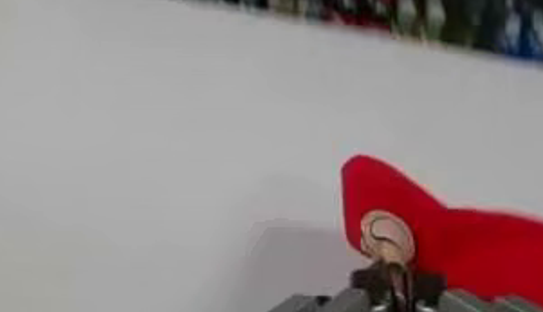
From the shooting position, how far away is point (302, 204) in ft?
1.130

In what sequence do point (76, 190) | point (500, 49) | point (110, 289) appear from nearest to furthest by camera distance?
point (110, 289) → point (76, 190) → point (500, 49)

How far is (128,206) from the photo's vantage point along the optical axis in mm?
330

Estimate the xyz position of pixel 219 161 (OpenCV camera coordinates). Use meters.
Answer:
(-0.030, 0.003, 0.371)

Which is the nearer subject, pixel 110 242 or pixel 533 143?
pixel 110 242

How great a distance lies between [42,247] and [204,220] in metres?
0.077

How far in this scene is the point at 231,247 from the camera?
31.1cm

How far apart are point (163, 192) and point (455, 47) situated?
1119 mm

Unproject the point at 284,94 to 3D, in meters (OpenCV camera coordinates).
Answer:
(0.011, -0.046, 0.446)

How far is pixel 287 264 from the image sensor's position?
306 millimetres

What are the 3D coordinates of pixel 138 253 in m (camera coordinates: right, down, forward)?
(-0.063, 0.047, 0.304)

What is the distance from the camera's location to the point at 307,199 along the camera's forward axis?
0.350 meters

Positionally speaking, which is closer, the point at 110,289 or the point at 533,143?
the point at 110,289

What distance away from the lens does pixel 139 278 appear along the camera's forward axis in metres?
0.291

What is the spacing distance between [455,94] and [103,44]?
11.13 inches

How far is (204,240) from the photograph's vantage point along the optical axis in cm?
31.5

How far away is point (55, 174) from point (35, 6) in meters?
0.230

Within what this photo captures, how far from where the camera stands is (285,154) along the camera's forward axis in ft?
1.264

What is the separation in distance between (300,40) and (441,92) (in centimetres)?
13.4

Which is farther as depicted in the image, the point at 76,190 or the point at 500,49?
the point at 500,49

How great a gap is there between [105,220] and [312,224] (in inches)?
4.23

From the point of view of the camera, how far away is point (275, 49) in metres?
0.508

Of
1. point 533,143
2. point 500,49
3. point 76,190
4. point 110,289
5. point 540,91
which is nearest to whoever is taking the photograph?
point 110,289
